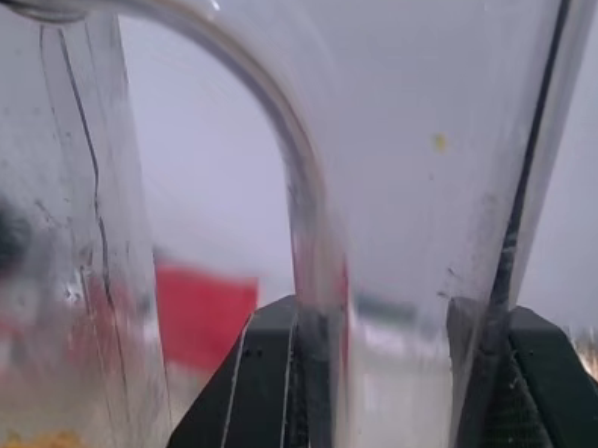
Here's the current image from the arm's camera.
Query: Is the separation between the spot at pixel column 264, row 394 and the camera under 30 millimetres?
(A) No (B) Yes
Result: A
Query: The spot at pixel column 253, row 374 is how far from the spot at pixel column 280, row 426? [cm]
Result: 0.8 centimetres
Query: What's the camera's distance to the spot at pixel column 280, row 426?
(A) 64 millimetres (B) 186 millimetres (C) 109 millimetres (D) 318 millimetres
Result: A
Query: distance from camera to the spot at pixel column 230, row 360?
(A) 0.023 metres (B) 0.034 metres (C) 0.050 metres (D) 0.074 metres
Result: D
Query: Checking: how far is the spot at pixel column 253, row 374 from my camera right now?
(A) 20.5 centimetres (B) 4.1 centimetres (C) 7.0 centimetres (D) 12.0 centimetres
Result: C
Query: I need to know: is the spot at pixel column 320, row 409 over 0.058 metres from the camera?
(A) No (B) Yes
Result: B
